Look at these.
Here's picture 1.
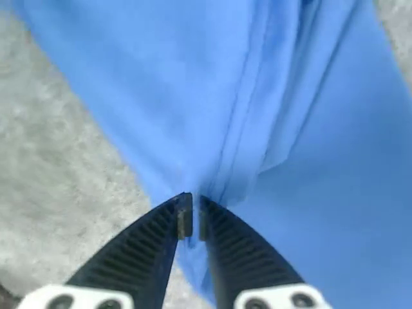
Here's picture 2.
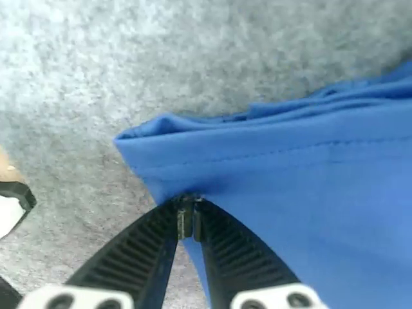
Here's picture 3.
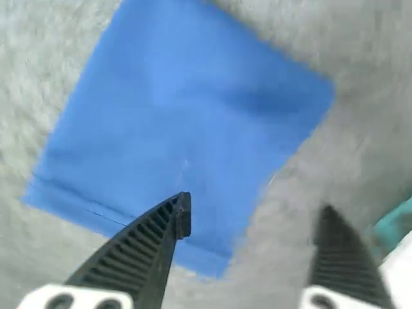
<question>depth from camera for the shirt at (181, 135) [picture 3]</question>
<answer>21.8 cm</answer>
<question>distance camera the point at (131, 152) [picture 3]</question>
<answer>22.2 cm</answer>
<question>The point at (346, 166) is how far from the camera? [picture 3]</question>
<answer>21.8 cm</answer>
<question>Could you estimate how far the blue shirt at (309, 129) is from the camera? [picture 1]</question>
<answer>12.8 cm</answer>
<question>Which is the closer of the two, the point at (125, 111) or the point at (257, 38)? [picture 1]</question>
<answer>The point at (257, 38)</answer>
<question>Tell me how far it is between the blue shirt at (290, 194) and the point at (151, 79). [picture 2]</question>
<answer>7.4 cm</answer>
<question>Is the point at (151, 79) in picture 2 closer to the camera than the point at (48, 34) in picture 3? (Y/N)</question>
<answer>Y</answer>
